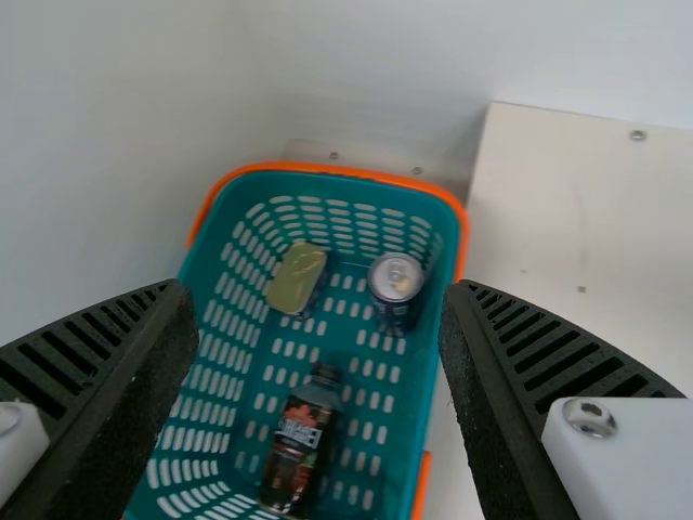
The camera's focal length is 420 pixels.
Which lies at the greater depth: the tin at pixel 297,277 or the can at pixel 395,284? the tin
At what distance from the camera does the smooth label at pixel 300,433 appear? around 18.1in
I need to know which of point 493,327 and point 44,265 is farther from the camera. point 44,265
